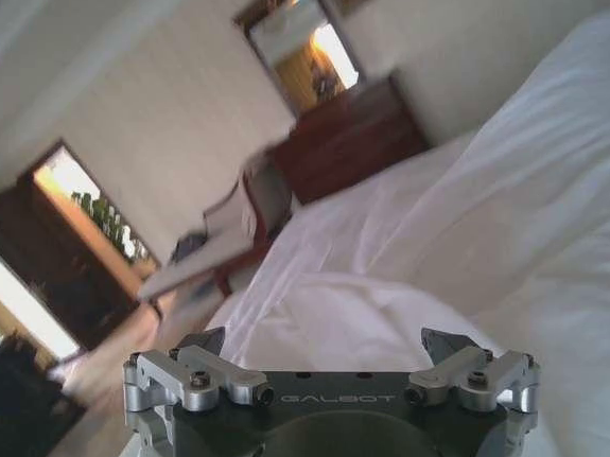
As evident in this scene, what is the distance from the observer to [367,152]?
3104mm

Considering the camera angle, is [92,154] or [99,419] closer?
[99,419]

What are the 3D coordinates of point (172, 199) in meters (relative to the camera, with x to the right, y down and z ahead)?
(-1.350, -0.291, 4.240)

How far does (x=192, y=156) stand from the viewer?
3979 mm

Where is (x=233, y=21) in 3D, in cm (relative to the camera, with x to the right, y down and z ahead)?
(-56.1, -163.5, 331.1)

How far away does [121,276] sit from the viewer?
504.9 cm

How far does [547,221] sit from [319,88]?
3092 millimetres

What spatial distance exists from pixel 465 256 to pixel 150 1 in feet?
12.218

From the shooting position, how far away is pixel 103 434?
8.377 feet

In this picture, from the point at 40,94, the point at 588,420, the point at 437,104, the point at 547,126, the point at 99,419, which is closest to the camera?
the point at 588,420

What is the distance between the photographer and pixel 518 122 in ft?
2.621

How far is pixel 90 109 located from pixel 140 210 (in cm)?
108.0

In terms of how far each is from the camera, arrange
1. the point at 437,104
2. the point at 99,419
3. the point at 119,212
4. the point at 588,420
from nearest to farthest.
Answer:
the point at 588,420 → the point at 99,419 → the point at 437,104 → the point at 119,212

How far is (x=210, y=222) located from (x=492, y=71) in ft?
9.088

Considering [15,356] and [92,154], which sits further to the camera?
[92,154]

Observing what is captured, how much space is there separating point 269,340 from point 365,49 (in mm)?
3275

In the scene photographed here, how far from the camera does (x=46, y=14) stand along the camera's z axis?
111.64 inches

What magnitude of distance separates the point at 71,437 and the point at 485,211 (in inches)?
125.89

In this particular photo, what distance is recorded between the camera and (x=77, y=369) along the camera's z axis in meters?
4.151

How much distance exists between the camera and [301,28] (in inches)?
127.76

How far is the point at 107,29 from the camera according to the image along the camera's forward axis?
351.5cm

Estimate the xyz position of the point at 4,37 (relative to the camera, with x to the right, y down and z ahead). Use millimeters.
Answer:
(-2039, -1298, 2835)

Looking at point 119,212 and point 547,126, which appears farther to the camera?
point 119,212
